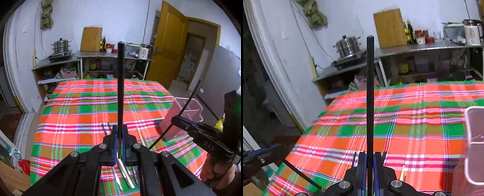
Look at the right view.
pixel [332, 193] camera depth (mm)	65
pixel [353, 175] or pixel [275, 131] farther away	pixel [275, 131]
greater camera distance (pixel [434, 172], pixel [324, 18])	pixel [324, 18]
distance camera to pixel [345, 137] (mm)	396
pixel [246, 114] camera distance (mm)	2202
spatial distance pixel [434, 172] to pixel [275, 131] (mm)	2663
